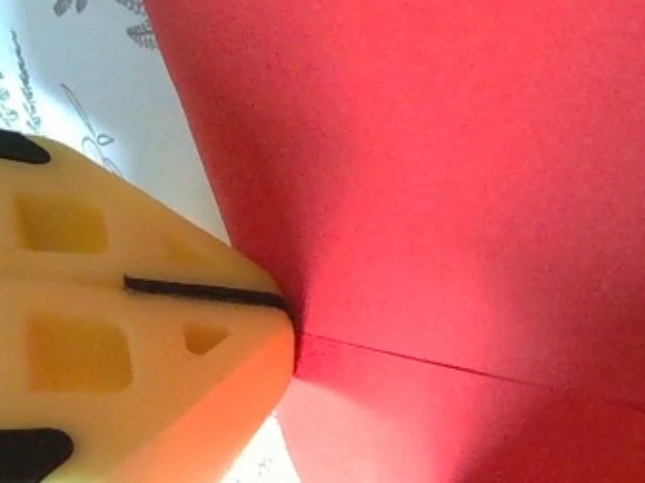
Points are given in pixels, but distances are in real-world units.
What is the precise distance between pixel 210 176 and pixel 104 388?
0.03m

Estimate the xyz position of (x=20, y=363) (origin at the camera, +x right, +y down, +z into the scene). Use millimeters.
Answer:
(-29, 12, 76)

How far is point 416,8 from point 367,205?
0.02m

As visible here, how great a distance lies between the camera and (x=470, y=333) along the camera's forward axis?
74mm

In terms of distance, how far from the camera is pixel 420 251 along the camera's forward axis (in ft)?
0.25

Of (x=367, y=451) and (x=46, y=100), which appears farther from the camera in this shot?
(x=46, y=100)

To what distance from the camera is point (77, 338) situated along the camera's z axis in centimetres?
8.5

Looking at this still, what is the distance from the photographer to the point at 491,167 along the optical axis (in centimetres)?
6.4

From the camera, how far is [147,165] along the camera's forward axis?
0.404ft

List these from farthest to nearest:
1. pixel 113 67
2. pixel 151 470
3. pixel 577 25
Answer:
pixel 113 67 → pixel 151 470 → pixel 577 25

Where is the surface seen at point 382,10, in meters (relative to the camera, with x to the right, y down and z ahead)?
(0.006, -0.021, 0.069)

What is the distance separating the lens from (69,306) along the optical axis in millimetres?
83

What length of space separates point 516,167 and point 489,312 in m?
0.02

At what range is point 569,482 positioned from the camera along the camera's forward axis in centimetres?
6.9

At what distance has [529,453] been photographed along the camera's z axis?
0.237ft

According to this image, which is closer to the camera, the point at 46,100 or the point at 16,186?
the point at 16,186

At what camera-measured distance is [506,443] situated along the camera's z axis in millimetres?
75

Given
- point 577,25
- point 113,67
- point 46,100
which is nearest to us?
point 577,25

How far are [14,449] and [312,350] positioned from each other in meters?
0.04

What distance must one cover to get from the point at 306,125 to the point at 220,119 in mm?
18

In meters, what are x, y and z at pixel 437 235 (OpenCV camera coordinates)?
(0.011, -0.001, 0.073)

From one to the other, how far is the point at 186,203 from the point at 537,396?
67 mm
